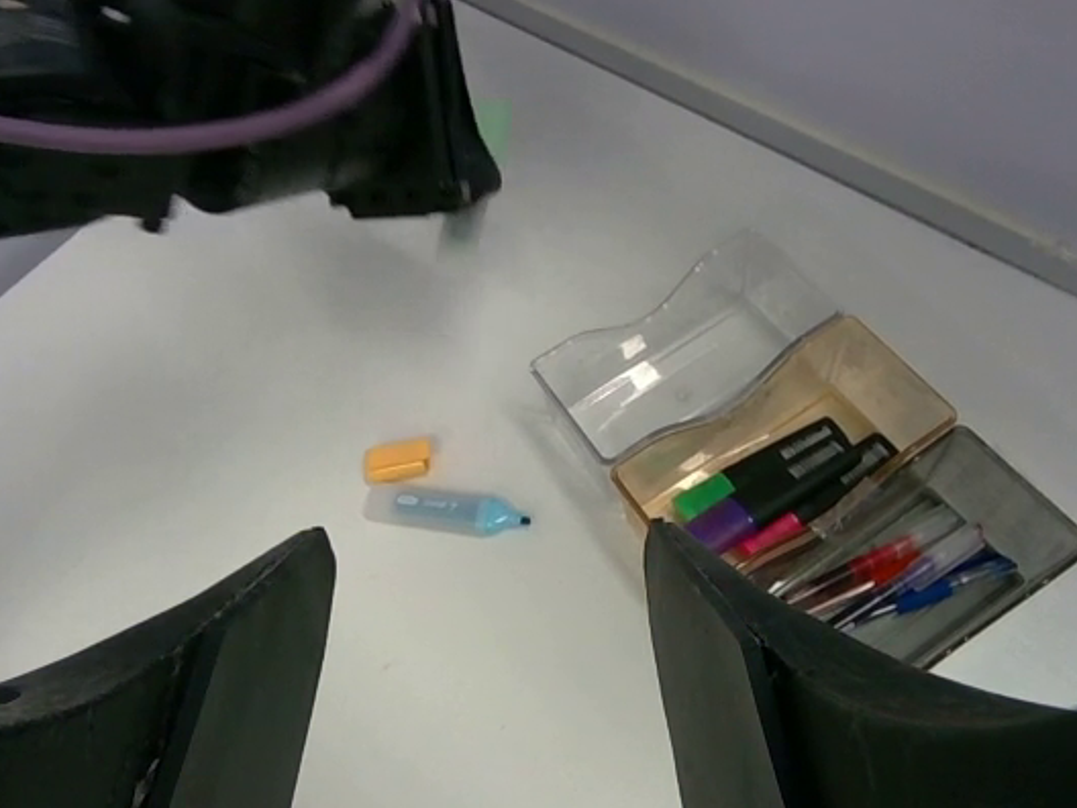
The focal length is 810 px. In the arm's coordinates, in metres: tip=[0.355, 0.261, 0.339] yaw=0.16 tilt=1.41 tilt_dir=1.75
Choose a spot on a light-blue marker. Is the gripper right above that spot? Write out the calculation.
Light-blue marker: pixel (482, 515)
Going straight down, the gripper lands at: (613, 779)
Offset right in the picture ≈ -0.066 m
Offset up in the picture ≈ 0.146 m
Picture right, in the arm's axes = (cos(yaw), sin(yaw)) = (cos(0.16), sin(0.16)) = (0.987, 0.159)
Picture up, in the arm's axes = (-sin(yaw), cos(yaw)) = (-0.159, 0.987)
Move = offset right × picture right + offset up × picture up = -0.066 × (0.987, 0.159) + 0.146 × (-0.159, 0.987) = (-0.088, 0.134) m
New position = tip + move = (0.355, 0.261) + (-0.088, 0.134) = (0.267, 0.395) m
Distance to move = √((-0.088)² + 0.134²) = 0.160 m
Lined up (within 0.02 m)? 0.160 ≥ 0.02, so no
